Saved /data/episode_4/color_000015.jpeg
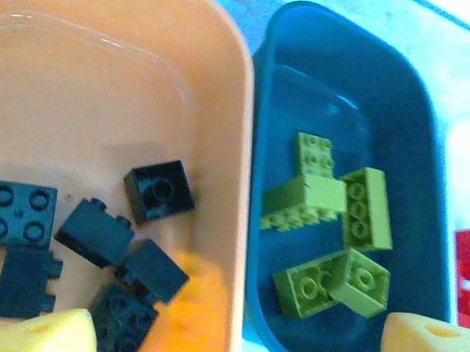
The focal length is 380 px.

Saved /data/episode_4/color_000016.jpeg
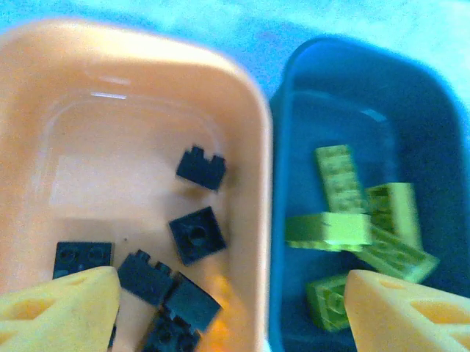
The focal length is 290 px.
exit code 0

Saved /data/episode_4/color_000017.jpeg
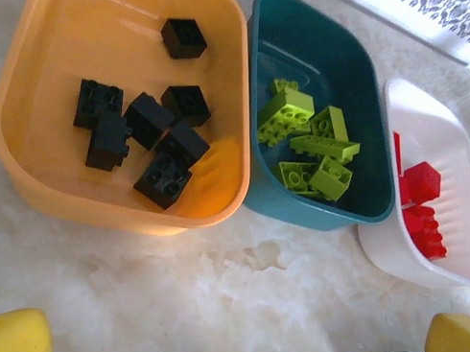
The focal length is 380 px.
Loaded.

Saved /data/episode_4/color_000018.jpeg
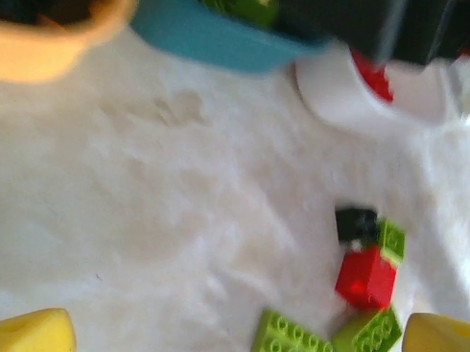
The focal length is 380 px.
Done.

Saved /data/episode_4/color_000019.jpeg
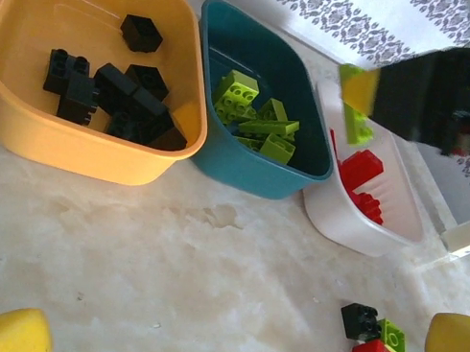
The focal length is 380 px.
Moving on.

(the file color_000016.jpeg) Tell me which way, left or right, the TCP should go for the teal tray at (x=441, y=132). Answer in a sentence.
Measured against the claw, the teal tray at (x=441, y=132) lies right.

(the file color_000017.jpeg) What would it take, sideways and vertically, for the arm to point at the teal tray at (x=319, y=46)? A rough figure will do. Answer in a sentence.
The in-plane displacement between the gripper axis and the teal tray at (x=319, y=46) amounts to 9 centimetres to the right and 3 centimetres up.

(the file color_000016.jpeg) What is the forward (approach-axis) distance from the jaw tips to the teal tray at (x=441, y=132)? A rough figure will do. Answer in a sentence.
The fingertips would draw even with the teal tray at (x=441, y=132) after a forward move of 17 centimetres.

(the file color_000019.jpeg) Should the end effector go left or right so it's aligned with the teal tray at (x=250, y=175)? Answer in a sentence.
In the photo, the teal tray at (x=250, y=175) is found to the right of the gripper.

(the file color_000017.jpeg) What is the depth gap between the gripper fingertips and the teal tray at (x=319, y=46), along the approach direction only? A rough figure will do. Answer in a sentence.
The forward offset of the teal tray at (x=319, y=46) from the gripper's fingertips along the approach axis is 41 centimetres.

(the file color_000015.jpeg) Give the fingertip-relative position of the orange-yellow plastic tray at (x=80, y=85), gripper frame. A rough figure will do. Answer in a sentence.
Using the gripper's own axes, the move from the fingertips to the orange-yellow plastic tray at (x=80, y=85) is 10 centimetres to the left, 3 centimetres up and 17 centimetres forward.

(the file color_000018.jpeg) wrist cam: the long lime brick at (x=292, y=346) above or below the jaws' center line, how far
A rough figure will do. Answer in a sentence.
The tool-frame vertical offset from the gripper line to the long lime brick at (x=292, y=346) comes out to 14 centimetres down.

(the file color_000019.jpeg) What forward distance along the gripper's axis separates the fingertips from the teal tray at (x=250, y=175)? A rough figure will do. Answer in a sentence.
The teal tray at (x=250, y=175) lies ahead of the gripper tips, along the gripper axis, by 26 centimetres.

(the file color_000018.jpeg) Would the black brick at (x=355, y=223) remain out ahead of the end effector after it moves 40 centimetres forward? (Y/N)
N

